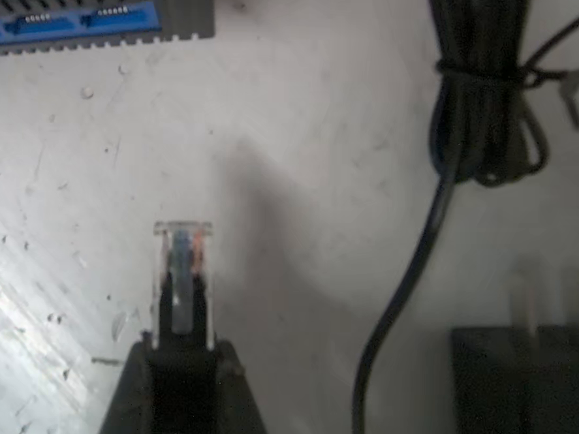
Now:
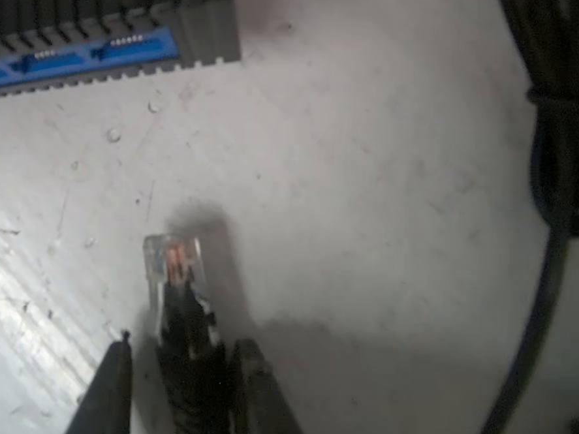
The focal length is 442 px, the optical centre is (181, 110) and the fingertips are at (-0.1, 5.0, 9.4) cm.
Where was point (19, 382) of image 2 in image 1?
out of view
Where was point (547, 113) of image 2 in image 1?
[449, 82]
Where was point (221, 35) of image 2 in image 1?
[199, 11]
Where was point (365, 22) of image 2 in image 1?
[310, 6]
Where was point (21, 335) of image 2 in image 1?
out of view
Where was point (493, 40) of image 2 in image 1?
[411, 25]
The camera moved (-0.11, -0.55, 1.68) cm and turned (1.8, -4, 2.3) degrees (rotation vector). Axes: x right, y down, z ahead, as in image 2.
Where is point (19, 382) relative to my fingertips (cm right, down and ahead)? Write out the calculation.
Match in image 1: out of view, so can't triangulate
Estimated depth ≈ 10.3 cm
Right of the camera ≈ -3.8 cm
Down from the camera ≈ 5.9 cm
Offset = (right, down, depth) − fingertips = (-3.8, 5.9, 10.3) − (-0.1, 5.0, 9.4) = (-3.7, 0.9, 0.9) cm
Between the fingers? maybe
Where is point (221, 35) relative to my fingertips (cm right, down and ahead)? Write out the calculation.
Match in image 1: (199, 11)
Lens distortion: small, but non-square pixels can throw off triangulation
Estimated depth ≈ 7.5 cm
Right of the camera = (x − centre x) × depth ÷ focal length = (221 − 181) × 7.5 ÷ 442 = 0.7 cm
Down from the camera = (y − centre y) × depth ÷ focal length = (35 − 110) × 7.5 ÷ 442 = -1.3 cm
Offset = (right, down, depth) − fingertips = (0.7, -1.3, 7.5) − (-0.1, 5.0, 9.4) = (0.8, -6.3, -1.9) cm
Between the fingers? no
